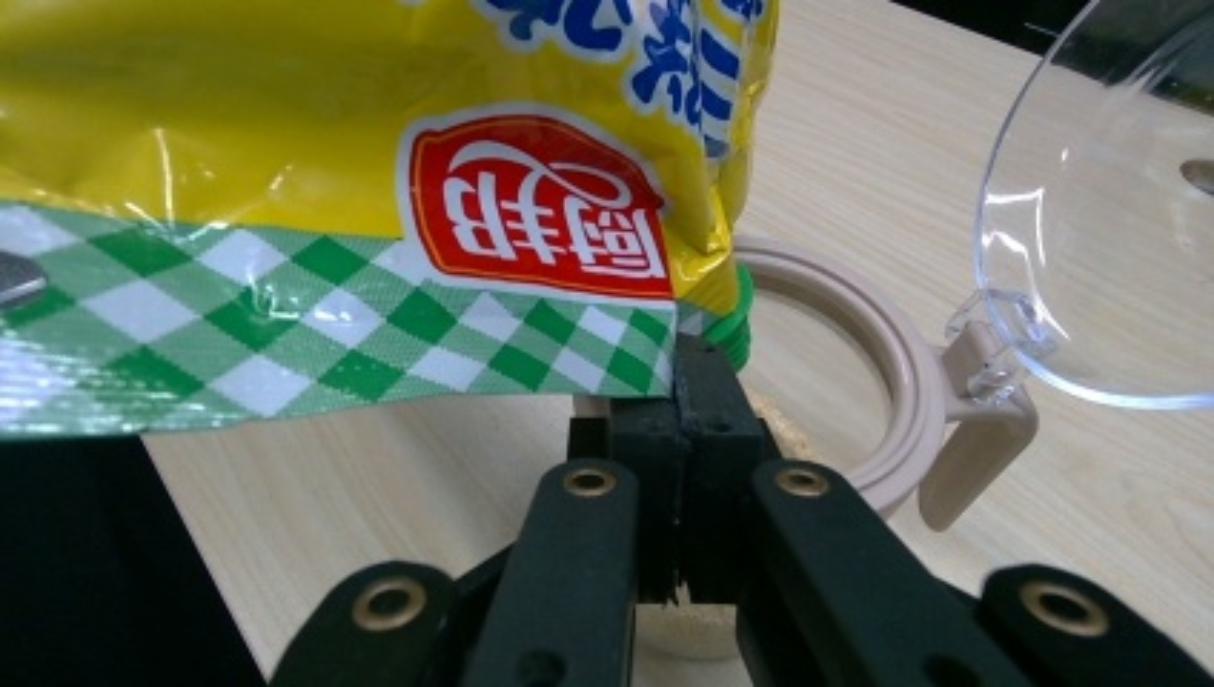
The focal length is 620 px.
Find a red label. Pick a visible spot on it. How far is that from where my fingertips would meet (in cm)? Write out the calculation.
Where the fingertips would meet: at (654, 390), depth ≈ 11.2 cm
Red label: at (571, 190), depth ≈ 10.7 cm
Forward = object depth − fingertip depth = 10.7 − 11.2 = -0.5 cm
Right of the fingertips ≈ -1.5 cm
Down from the fingertips ≈ -3.5 cm
Straight-line distance = √(forward² + right² + down²) = √((-0.5)² + (-1.5)² + (-3.5)²) = 3.8 cm
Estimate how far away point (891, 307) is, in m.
0.14
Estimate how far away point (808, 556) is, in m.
0.06
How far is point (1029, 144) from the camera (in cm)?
12.7
